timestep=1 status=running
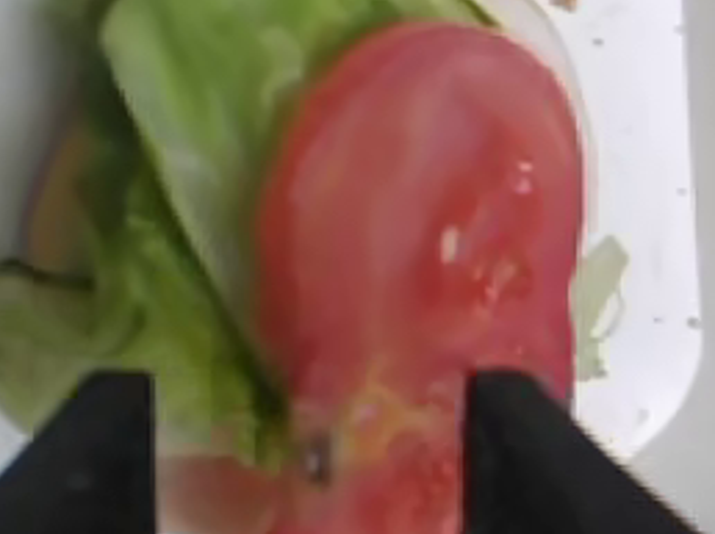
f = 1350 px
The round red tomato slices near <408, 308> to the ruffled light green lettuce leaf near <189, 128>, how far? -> 3.4 cm
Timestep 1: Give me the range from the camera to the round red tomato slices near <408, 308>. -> 16.0 cm
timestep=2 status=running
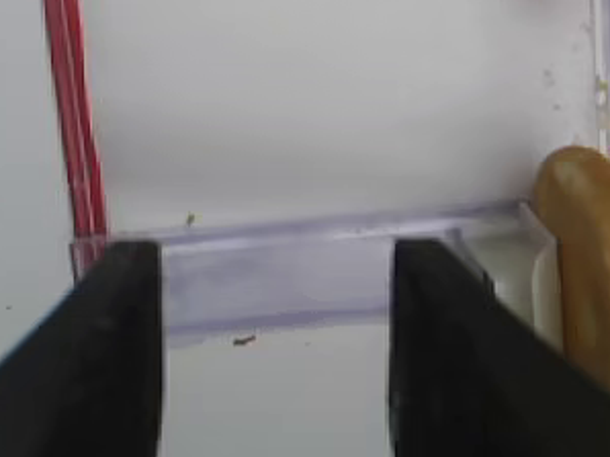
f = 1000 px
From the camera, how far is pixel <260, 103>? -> 30.5 cm
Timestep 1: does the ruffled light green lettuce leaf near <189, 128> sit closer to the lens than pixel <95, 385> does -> Nope
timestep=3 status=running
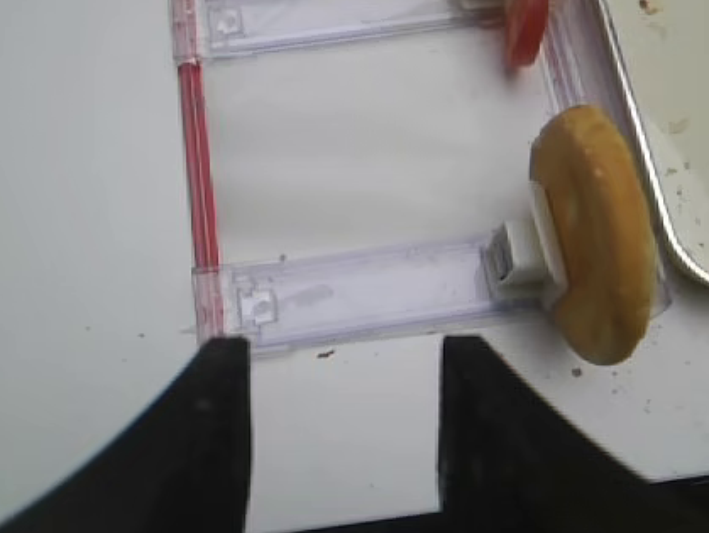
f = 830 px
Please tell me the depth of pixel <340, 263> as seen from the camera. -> 34.7 cm
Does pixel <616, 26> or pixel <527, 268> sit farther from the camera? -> Pixel <616, 26>
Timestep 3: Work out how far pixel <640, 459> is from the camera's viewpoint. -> 32.8 cm
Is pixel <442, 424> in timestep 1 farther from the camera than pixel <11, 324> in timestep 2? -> Nope
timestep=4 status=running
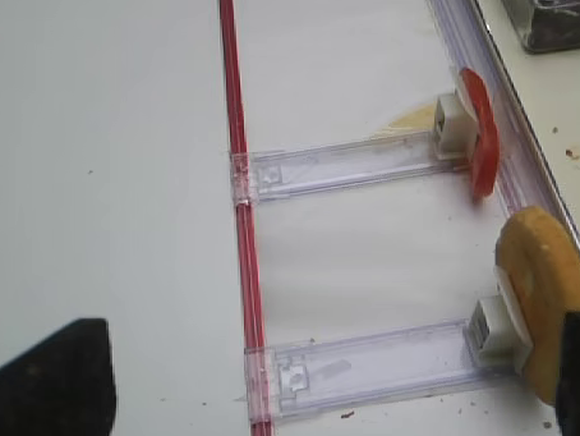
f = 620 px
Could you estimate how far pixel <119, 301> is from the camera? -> 37.4 cm
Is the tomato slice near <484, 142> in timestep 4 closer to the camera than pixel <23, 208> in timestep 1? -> Nope
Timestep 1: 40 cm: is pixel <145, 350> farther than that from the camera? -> Nope
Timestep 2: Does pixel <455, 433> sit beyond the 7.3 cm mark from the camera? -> Yep
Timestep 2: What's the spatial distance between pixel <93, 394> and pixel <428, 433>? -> 3.5 cm
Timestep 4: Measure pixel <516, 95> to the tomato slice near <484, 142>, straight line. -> 7.9 cm
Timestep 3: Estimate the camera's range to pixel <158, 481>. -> 8.0 cm
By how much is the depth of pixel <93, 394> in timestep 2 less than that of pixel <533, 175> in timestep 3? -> 23.1 cm
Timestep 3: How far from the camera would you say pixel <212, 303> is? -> 34.3 cm
